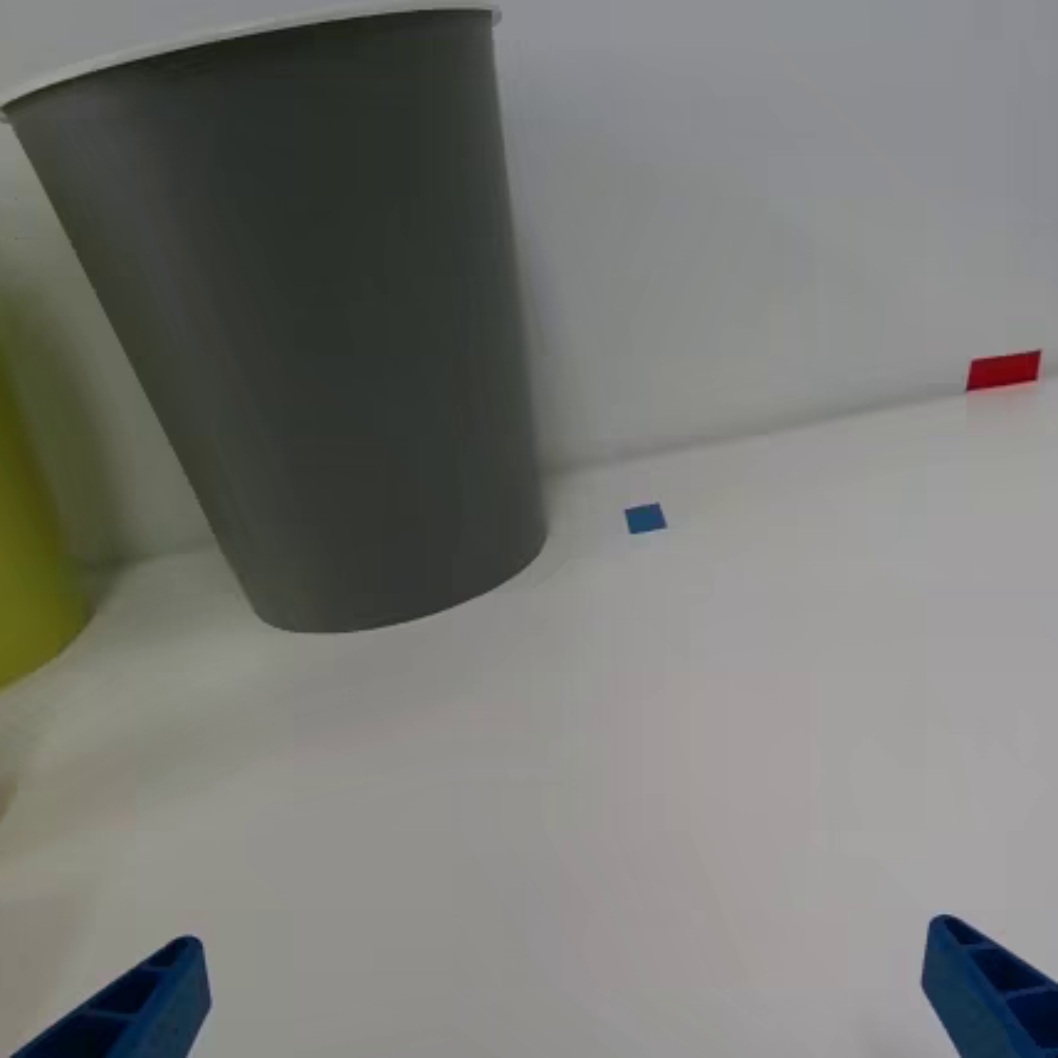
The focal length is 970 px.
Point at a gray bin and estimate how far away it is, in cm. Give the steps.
Position in the image: (322, 280)
Opposite edges: (241, 32), (341, 630)
Span in the image = sqrt((341 - 241)^2 + (630 - 32)^2) = 606 px
Actual span: about 22.8 cm
Depth = focal length * actual span / span in the image = 970 * 22.8 / 606 = 36.5 cm
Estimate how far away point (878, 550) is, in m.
0.418
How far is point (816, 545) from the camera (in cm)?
43.5
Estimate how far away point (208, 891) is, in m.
0.292
